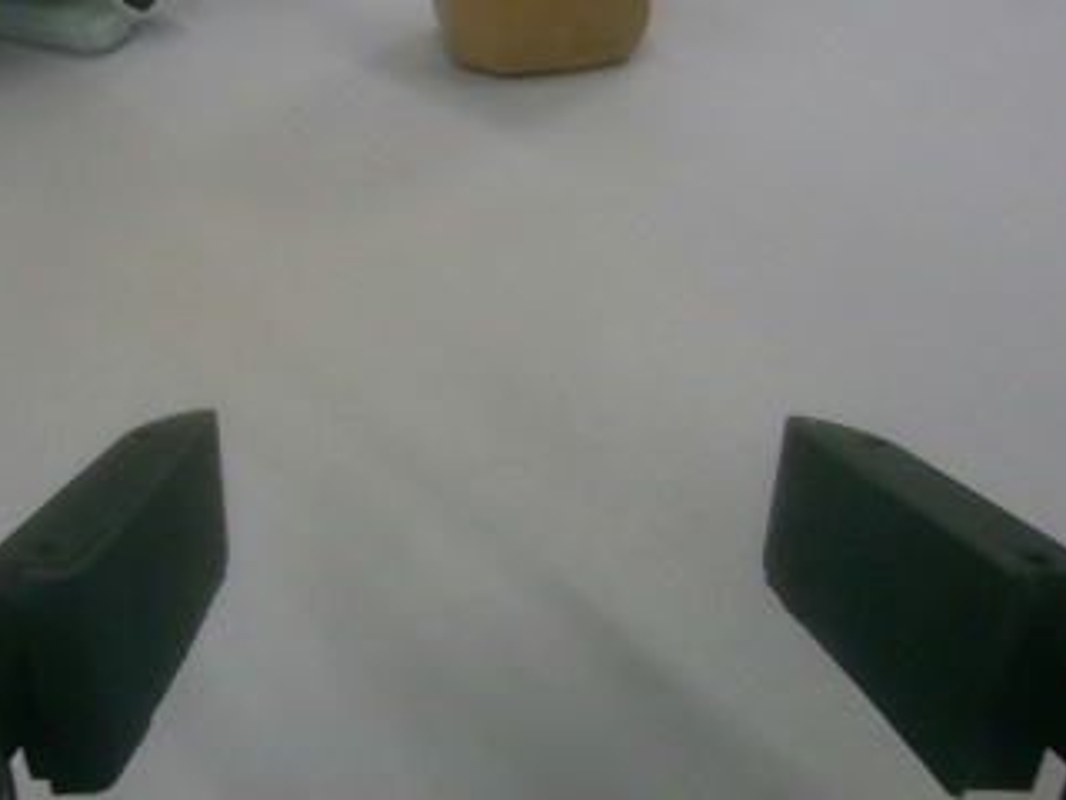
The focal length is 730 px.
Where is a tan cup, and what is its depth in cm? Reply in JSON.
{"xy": [511, 38], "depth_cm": 25.1}
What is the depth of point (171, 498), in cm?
8.1
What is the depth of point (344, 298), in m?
0.192
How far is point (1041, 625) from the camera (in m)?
0.063
